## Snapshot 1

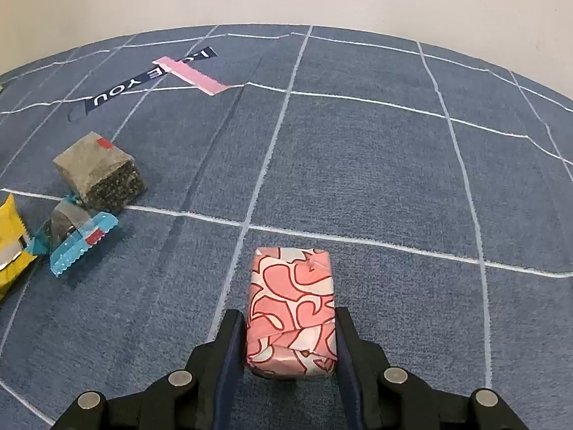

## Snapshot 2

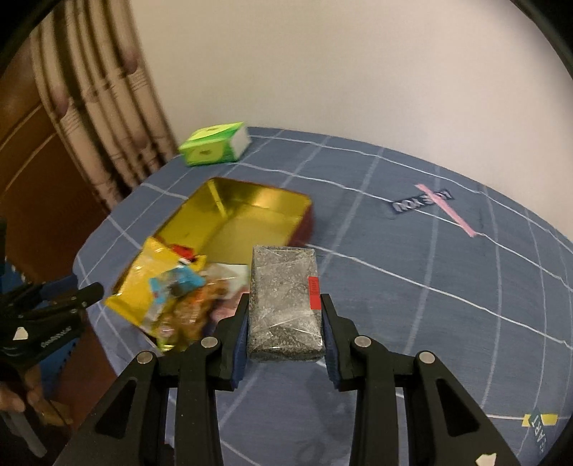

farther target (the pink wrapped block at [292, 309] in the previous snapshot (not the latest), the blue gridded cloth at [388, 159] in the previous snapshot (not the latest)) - the blue gridded cloth
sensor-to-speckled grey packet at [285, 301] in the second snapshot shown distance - 10.2 centimetres
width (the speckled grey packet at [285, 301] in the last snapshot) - 3.3 centimetres
